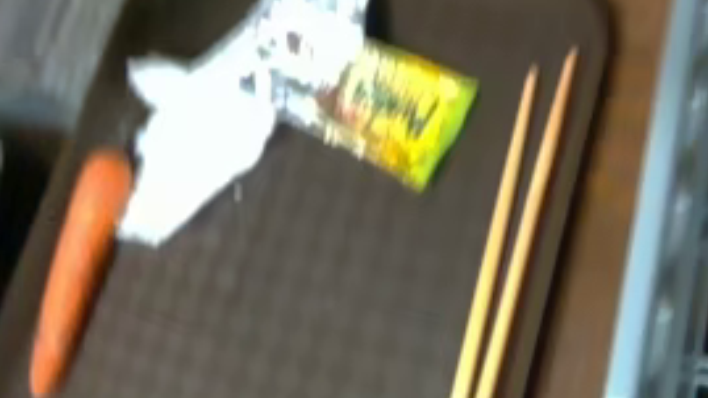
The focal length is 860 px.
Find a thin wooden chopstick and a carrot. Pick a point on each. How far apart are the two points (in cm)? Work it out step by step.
Thin wooden chopstick: at (561, 90), depth ≈ 39.6 cm
Carrot: at (106, 175), depth ≈ 47.8 cm
Difference across the image ≈ 23.8 cm
Depth difference = 47.8 - 39.6 = 8.2 cm
Total distance = √(difference across the image² + depth difference²) = √(23.8² + 8.2²) = 25.2 cm
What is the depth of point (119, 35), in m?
0.53
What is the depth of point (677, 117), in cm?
27.8
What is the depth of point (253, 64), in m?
0.45
